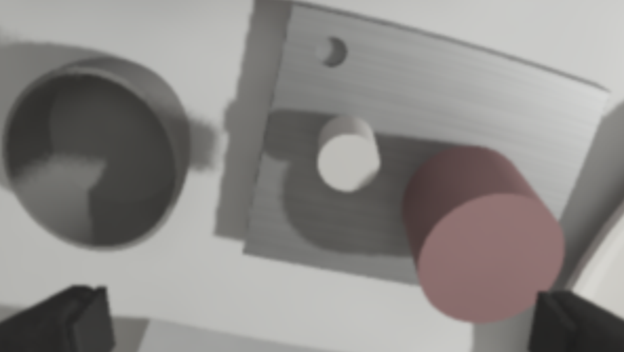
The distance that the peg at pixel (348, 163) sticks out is 0.017 meters.
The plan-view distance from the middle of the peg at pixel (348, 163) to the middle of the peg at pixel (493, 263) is 0.044 meters.
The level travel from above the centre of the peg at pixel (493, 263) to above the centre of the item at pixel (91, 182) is 0.115 meters.
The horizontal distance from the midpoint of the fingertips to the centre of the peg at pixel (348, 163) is 0.017 meters.
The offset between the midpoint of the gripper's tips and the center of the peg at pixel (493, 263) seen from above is 0.047 meters.
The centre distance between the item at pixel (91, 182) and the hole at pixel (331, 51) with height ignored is 0.075 meters.
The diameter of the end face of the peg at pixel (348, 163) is 0.017 meters.
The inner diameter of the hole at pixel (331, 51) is 0.009 meters.
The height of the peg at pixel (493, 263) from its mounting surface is 0.035 meters.
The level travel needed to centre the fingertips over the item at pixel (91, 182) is 0.069 meters.
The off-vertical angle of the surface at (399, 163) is 90 deg.
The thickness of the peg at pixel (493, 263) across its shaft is 0.042 meters.
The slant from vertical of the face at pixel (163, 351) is 0 deg.
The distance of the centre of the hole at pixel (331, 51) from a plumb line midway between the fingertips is 0.042 meters.
